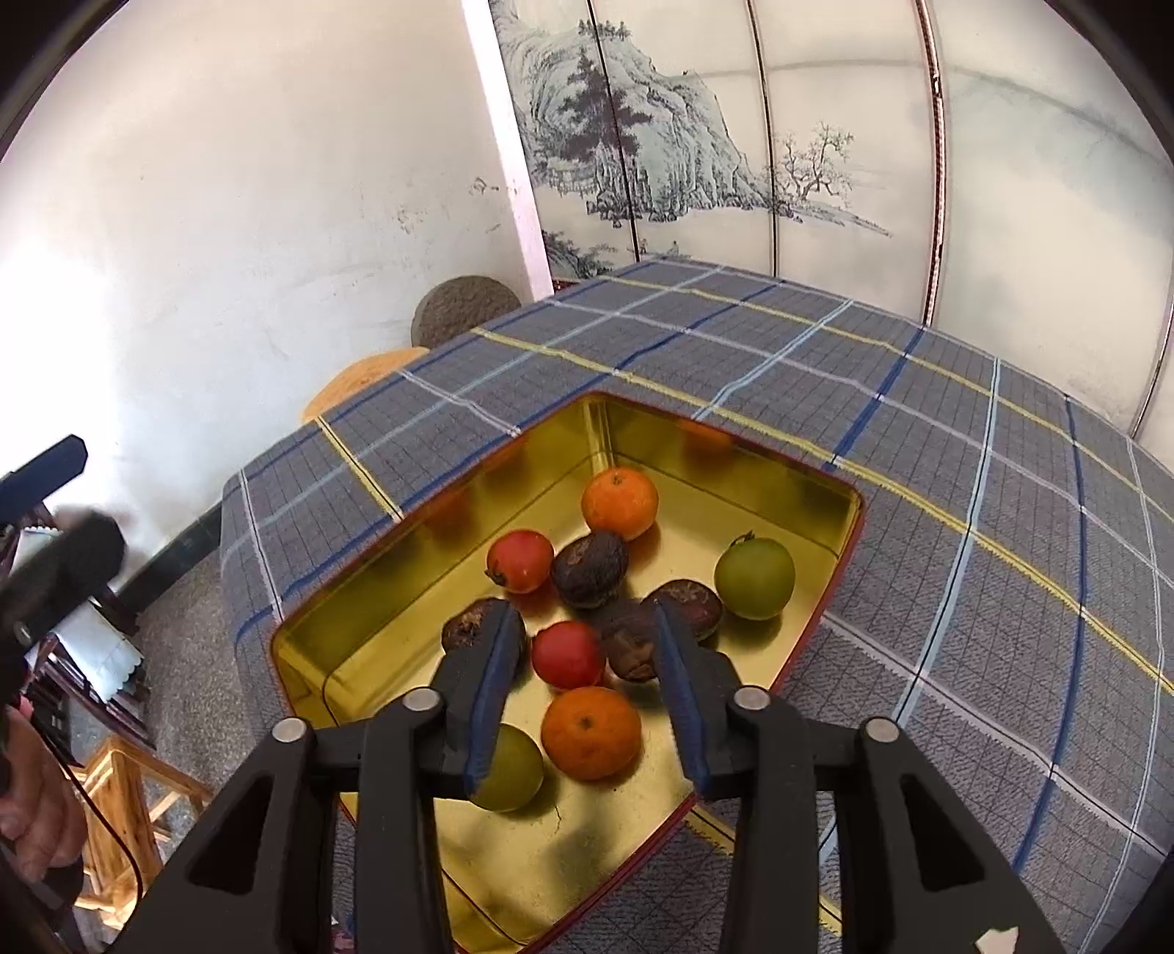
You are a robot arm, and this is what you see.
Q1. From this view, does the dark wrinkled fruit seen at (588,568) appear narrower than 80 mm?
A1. Yes.

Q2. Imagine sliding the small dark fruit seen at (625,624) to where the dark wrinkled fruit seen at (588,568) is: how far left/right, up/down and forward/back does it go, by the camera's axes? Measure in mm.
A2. Left by 14 mm, then up by 18 mm, then forward by 28 mm.

